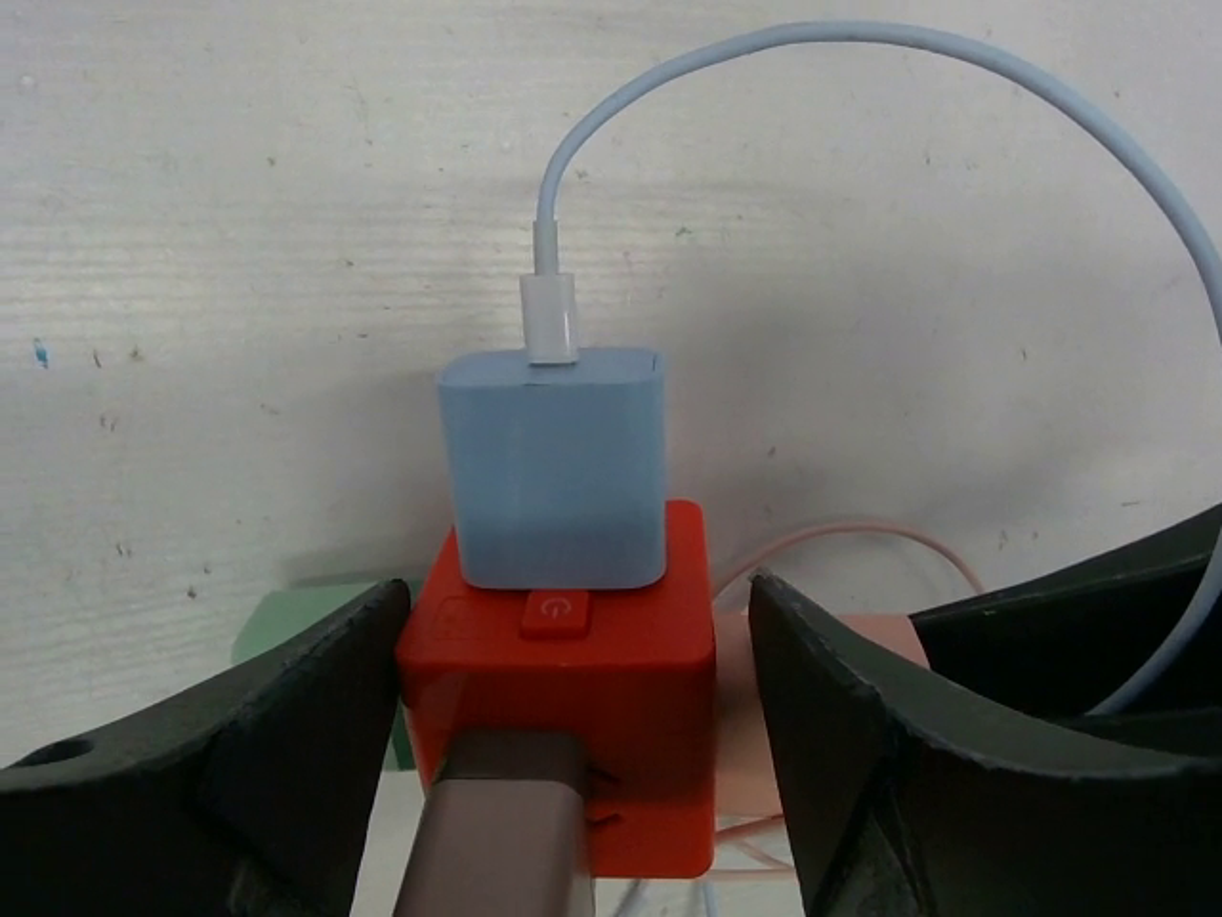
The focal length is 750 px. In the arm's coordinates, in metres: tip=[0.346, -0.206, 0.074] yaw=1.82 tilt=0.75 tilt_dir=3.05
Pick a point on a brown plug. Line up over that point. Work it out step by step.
Brown plug: pixel (501, 851)
Where the gripper would land: (582, 587)
Gap right in the image ≈ -0.022 m
Gap up in the image ≈ -0.030 m
Image right, in the arm's axes = (cos(yaw), sin(yaw)) = (cos(1.82), sin(1.82)) = (-0.247, 0.969)
Image up, in the arm's axes = (-sin(yaw), cos(yaw)) = (-0.969, -0.247)
Move = gap right × image right + gap up × image up = -0.022 × (-0.247, 0.969) + (-0.030) × (-0.969, -0.247) = (0.035, -0.014) m
Goal = tip + move = (0.346, -0.206) + (0.035, -0.014) = (0.381, -0.220) m
Length of the move = √(0.035² + (-0.014)²) = 0.038 m
Already lined up (within 0.02 m)? 0.038 ≥ 0.02, so no
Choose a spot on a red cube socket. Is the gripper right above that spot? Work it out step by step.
Red cube socket: pixel (653, 692)
Where the gripper would land: (582, 587)
Gap right in the image ≈ 0.006 m
Gap up in the image ≈ -0.013 m
Image right, in the arm's axes = (cos(yaw), sin(yaw)) = (cos(1.82), sin(1.82)) = (-0.247, 0.969)
Image up, in the arm's axes = (-sin(yaw), cos(yaw)) = (-0.969, -0.247)
Move = gap right × image right + gap up × image up = 0.006 × (-0.247, 0.969) + (-0.013) × (-0.969, -0.247) = (0.011, 0.009) m
Goal = tip + move = (0.346, -0.206) + (0.011, 0.009) = (0.357, -0.197) m
Length of the move = √(0.011² + 0.009²) = 0.014 m
Lined up (within 0.02 m)? 0.014 < 0.02, so yes
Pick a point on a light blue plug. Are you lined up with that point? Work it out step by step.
Light blue plug: pixel (552, 469)
Where the gripper would land: (582, 587)
Gap right in the image ≈ -0.007 m
Gap up in the image ≈ 0.025 m
Image right, in the arm's axes = (cos(yaw), sin(yaw)) = (cos(1.82), sin(1.82)) = (-0.247, 0.969)
Image up, in the arm's axes = (-sin(yaw), cos(yaw)) = (-0.969, -0.247)
Move = gap right × image right + gap up × image up = -0.007 × (-0.247, 0.969) + 0.025 × (-0.969, -0.247) = (-0.022, -0.013) m
Goal = tip + move = (0.346, -0.206) + (-0.022, -0.013) = (0.324, -0.219) m
Length of the move = √((-0.022)² + (-0.013)²) = 0.026 m
Lined up (within 0.02 m)? 0.026 ≥ 0.02, so no
